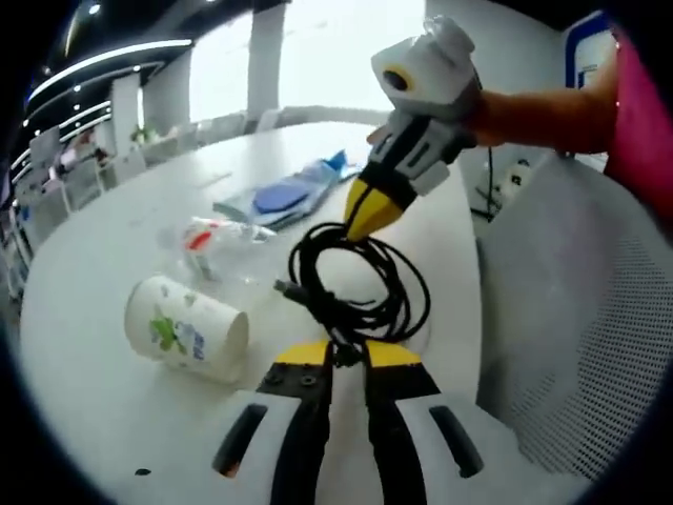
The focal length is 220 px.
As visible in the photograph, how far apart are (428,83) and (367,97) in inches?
97.67

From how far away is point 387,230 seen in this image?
0.309 meters

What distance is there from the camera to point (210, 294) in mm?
194

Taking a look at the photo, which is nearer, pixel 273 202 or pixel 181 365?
pixel 181 365

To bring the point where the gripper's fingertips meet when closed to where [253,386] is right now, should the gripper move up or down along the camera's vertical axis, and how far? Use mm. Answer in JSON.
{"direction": "down", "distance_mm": 50}

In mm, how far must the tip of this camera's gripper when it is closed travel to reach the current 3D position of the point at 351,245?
89

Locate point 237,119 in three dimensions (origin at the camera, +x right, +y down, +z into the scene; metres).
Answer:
(-1.253, -1.482, 2.053)

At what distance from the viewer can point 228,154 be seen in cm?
72.0

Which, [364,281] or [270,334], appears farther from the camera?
[364,281]

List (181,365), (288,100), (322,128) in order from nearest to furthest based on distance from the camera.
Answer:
1. (181,365)
2. (322,128)
3. (288,100)

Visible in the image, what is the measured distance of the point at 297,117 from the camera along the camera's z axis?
2433mm

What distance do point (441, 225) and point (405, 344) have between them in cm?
22.7

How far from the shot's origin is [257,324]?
0.571ft

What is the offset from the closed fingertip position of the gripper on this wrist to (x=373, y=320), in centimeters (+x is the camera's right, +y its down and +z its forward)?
(2.1, -0.2, 1.9)

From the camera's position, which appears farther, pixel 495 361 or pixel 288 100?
pixel 288 100

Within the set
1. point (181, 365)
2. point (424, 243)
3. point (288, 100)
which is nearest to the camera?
point (181, 365)

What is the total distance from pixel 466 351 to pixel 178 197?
1.876 ft

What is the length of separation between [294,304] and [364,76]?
2600mm

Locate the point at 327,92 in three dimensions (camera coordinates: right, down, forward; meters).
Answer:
(-0.211, -1.831, 2.167)

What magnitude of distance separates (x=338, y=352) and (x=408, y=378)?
51mm

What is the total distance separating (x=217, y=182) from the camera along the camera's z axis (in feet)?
1.493

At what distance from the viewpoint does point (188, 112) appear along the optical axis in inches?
116.51

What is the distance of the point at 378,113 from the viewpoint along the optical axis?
6.878ft

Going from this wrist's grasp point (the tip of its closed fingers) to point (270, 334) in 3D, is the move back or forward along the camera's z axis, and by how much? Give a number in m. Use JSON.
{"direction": "forward", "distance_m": 0.044}

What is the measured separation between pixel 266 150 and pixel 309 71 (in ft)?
7.325

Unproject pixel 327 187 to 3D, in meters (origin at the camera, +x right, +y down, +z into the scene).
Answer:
(-0.033, -0.109, 0.397)

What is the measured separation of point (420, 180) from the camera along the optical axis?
6.15 inches
